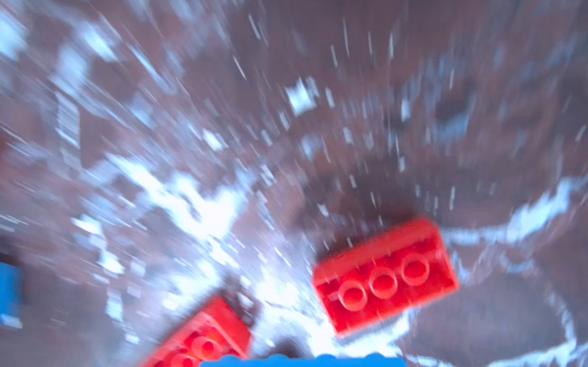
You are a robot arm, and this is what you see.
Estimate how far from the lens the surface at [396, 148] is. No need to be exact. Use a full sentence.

The distance between the lens and the surface at [396, 148] is 159 mm.

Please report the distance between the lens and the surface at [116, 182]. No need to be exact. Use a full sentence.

The distance from the camera to the surface at [116, 182] is 174 mm.

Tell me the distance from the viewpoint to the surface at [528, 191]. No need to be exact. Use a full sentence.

The camera is separated from the surface at [528, 191] by 156 mm.

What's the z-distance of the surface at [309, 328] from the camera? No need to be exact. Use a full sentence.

The estimated depth of the surface at [309, 328] from the camera is 175 mm.

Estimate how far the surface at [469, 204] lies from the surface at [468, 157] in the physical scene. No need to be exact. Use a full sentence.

The distance separating the surface at [468, 157] and the surface at [469, 204] is roughly 23 mm.

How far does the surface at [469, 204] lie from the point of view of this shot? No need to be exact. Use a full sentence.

The range from the camera to the surface at [469, 204] is 159 mm.

